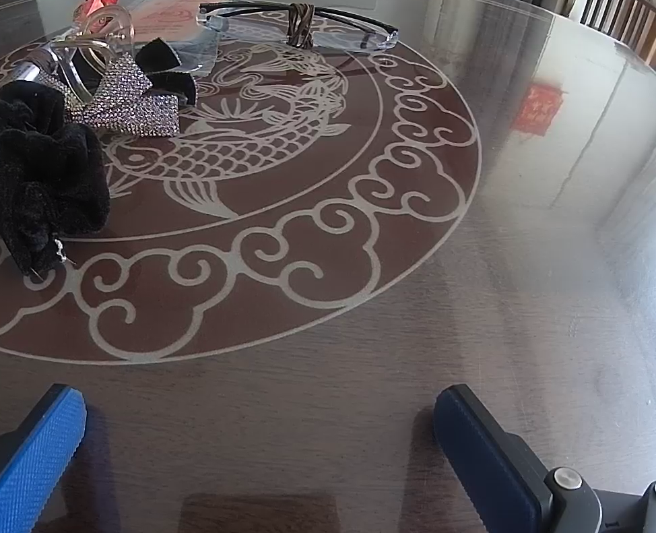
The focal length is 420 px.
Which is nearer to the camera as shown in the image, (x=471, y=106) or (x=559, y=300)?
(x=559, y=300)

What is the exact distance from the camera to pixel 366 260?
15.2 cm

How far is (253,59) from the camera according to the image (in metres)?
0.237

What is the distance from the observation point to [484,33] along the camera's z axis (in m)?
0.338

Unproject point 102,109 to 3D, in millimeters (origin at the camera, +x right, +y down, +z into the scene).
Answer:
(-102, -74, 161)

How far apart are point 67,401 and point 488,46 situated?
388 mm

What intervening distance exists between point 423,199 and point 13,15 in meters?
0.495

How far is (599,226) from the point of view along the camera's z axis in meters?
0.188

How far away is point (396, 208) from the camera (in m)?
0.170

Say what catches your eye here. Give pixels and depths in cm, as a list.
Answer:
- black scrunchie (34, 174): 12.4 cm
- rhinestone bow (132, 104): 16.5 cm

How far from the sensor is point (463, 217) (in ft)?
0.568

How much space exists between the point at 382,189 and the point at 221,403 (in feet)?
0.362

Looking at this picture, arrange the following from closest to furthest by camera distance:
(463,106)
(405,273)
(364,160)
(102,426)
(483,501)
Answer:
(483,501) < (102,426) < (405,273) < (364,160) < (463,106)

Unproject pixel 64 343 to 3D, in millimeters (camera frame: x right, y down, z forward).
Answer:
(-85, 26, 115)

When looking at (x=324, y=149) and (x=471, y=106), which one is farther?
(x=471, y=106)

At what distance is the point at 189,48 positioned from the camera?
218mm

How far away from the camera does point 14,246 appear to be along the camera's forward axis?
0.118 metres

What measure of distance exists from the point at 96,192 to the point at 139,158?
4.5 centimetres
